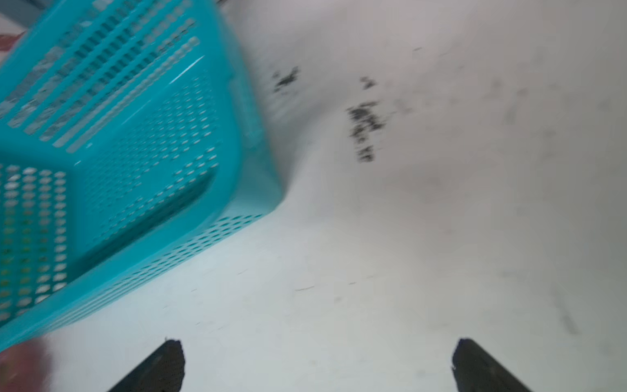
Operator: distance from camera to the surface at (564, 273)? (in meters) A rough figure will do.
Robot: 0.15m
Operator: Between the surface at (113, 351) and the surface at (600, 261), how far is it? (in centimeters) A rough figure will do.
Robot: 40cm
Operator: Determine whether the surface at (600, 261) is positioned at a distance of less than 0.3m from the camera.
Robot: yes
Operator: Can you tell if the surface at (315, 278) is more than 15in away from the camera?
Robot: no
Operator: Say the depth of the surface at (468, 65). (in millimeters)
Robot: 190mm
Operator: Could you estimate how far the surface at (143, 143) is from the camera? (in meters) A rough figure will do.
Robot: 0.33m
